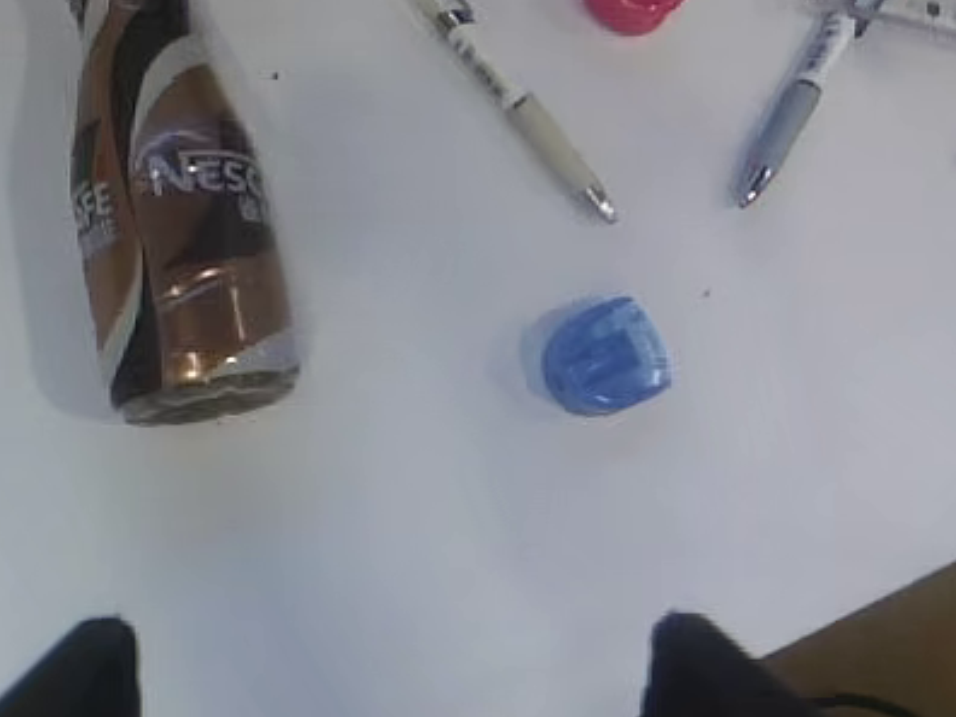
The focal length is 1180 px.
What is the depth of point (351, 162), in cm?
40.8
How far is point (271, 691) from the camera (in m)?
0.38
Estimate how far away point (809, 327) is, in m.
0.44
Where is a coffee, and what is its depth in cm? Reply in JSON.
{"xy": [167, 184], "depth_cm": 33.4}
